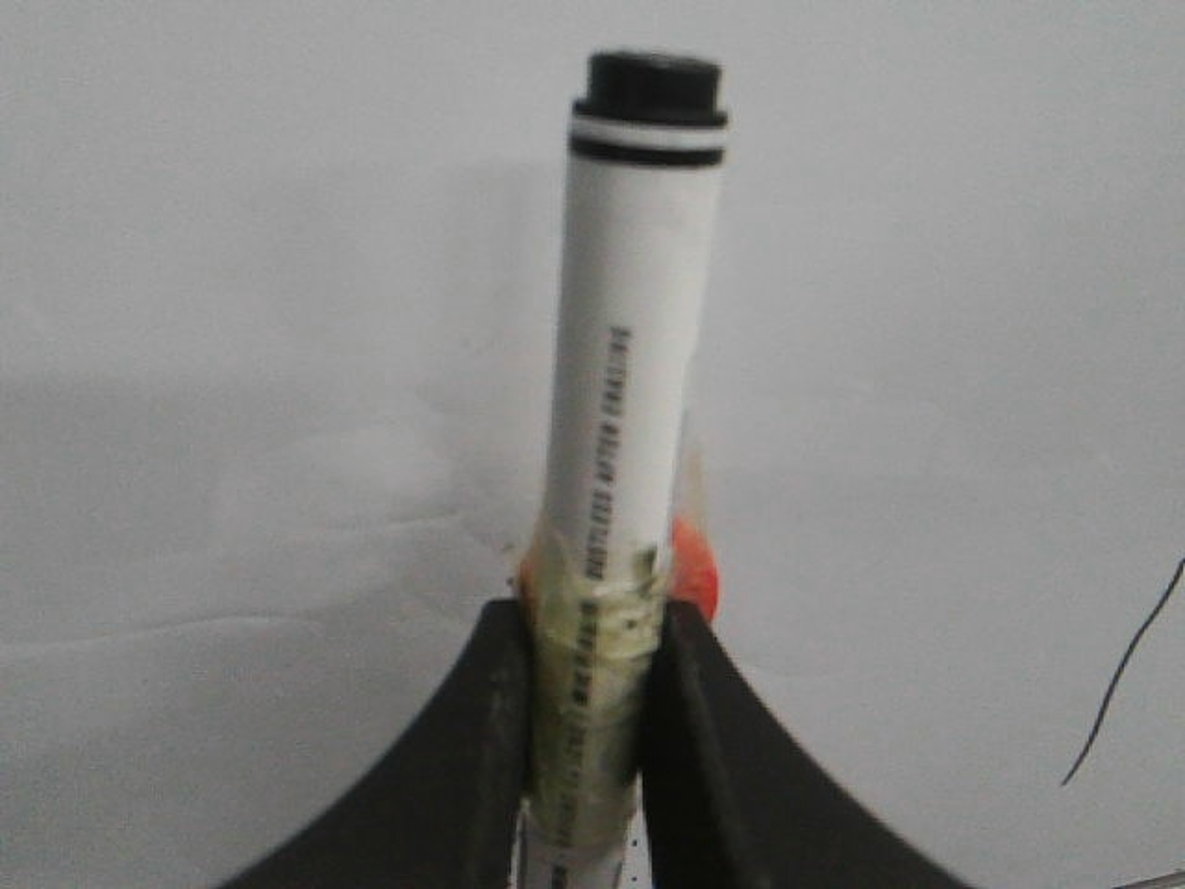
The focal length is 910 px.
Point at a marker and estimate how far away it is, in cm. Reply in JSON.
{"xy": [648, 125], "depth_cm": 7.7}
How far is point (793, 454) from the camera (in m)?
0.192
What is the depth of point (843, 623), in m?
0.208
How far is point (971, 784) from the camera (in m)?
0.220
